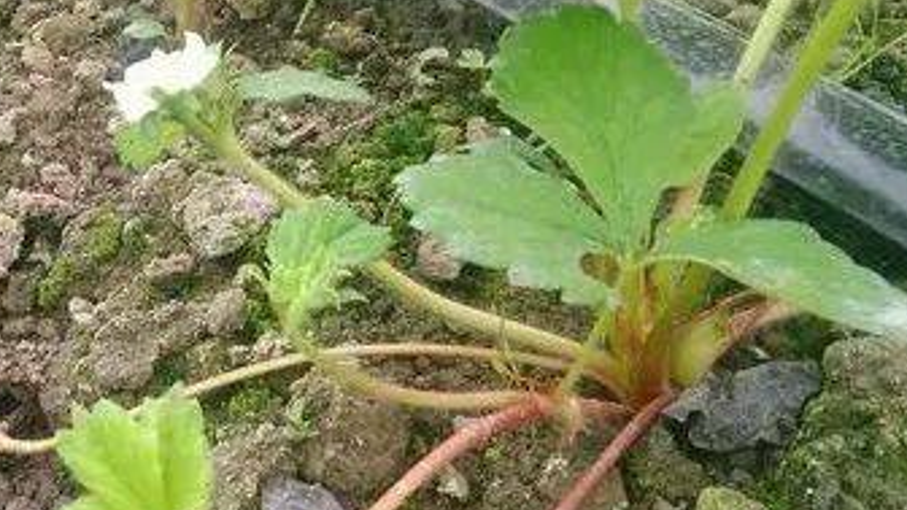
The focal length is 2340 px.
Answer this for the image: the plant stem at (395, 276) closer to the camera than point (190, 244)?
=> Yes
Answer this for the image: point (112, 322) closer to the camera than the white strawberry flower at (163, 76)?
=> No
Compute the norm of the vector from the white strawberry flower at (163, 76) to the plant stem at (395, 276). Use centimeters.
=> 7.4 cm
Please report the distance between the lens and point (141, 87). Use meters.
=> 0.492 m
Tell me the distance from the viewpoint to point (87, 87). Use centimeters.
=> 68.8 cm
